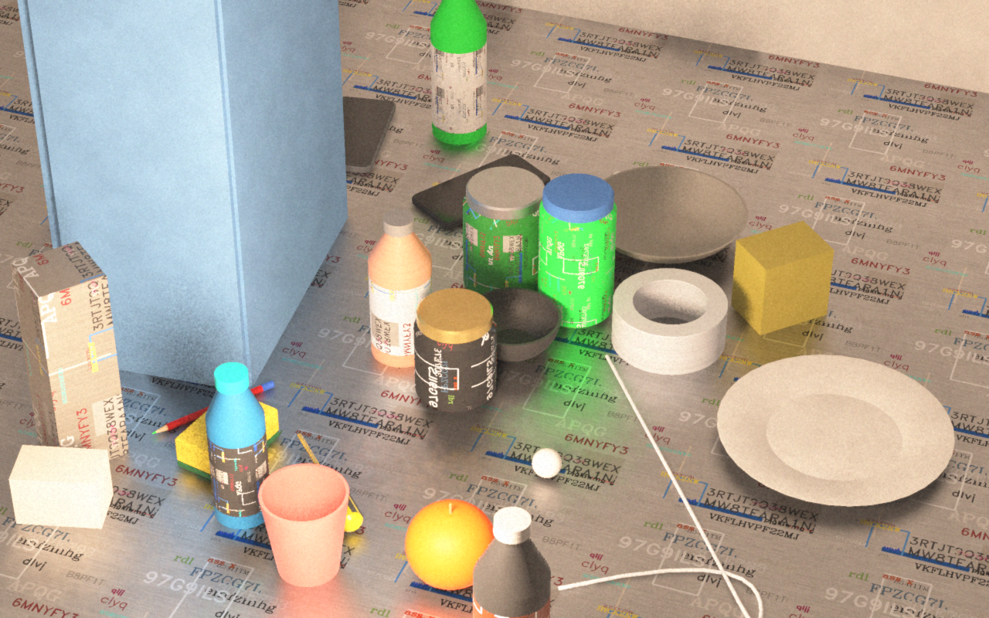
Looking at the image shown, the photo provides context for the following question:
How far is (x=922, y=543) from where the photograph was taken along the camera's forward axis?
6.721 ft

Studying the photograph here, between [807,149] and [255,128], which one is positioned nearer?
[255,128]

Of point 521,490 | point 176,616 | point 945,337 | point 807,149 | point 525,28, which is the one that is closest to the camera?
point 176,616

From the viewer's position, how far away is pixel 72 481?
6.670ft

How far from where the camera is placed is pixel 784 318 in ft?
7.546

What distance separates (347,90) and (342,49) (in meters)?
0.097

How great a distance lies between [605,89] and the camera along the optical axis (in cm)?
268.4

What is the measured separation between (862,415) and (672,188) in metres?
0.412

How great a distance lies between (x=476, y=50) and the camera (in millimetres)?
2519

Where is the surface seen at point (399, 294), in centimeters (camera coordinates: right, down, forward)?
(-9.3, -1.4, 220.0)

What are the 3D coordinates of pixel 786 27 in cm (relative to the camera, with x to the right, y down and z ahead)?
(35.3, -34.1, 272.3)

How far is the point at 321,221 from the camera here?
7.773ft

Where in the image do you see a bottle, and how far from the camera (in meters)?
[397,288], 2.195 meters

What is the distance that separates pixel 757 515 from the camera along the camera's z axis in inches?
81.82

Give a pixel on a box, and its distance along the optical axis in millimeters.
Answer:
[70, 350], 2044 millimeters

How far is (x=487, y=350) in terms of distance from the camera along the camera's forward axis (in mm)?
2164

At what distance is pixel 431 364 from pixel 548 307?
175mm

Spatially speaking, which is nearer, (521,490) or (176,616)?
(176,616)

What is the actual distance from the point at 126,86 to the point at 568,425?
1.747 feet
